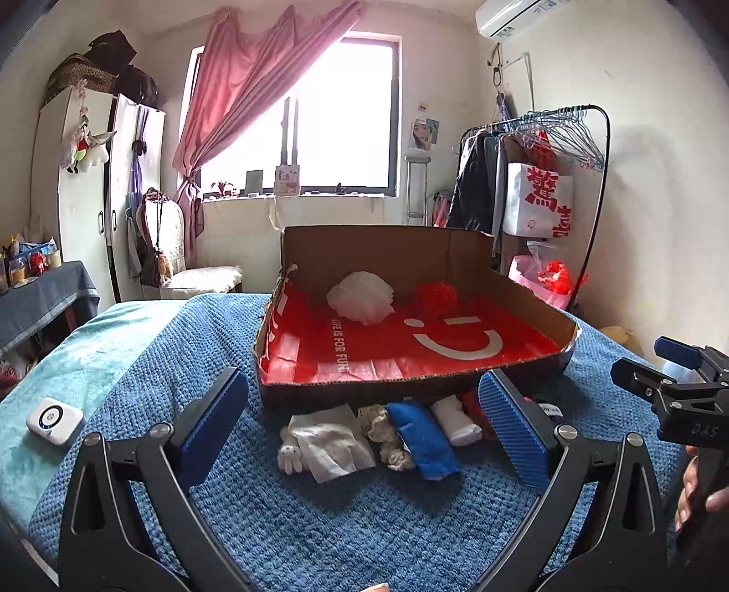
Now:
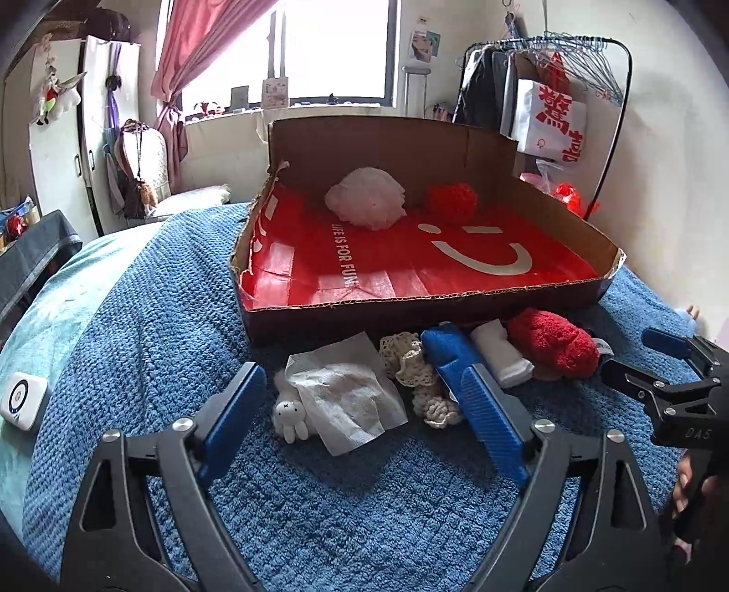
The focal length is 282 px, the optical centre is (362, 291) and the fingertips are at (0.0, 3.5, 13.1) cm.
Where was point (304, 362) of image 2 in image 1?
[302, 421]
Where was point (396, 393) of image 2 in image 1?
[368, 446]
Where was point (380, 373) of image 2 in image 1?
[357, 432]
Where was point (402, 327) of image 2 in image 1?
[377, 401]
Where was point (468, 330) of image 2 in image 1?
[428, 403]
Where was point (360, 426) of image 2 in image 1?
[338, 464]
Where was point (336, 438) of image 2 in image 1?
[321, 470]
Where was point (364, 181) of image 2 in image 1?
[359, 284]
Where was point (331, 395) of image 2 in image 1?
[319, 443]
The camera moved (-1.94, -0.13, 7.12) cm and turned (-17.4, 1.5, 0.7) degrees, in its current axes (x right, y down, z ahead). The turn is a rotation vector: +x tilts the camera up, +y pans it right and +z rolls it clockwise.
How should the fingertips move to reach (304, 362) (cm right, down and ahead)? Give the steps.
In image 1: (302, 421)
Lens distortion: too large to triangulate
Depth by eye ≈ 14.6 cm
Right of the camera ≈ -3.1 cm
Down from the camera ≈ 3.9 cm
From the fingertips = (right, down, depth) - fingertips = (-3.1, 3.9, 14.6) - (0.0, 3.5, 13.1) = (-3.1, 0.4, 1.5) cm
Between the fingers? maybe
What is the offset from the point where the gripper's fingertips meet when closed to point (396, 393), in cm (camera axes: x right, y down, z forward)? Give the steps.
In image 1: (368, 446)
Lens distortion: too large to triangulate
Depth by eye ≈ 15.1 cm
Right of the camera ≈ 2.0 cm
Down from the camera ≈ 5.8 cm
From the fingertips = (right, down, depth) - fingertips = (2.0, 5.8, 15.1) - (0.0, 3.5, 13.1) = (2.0, 2.3, 2.0) cm
Between the fingers? no
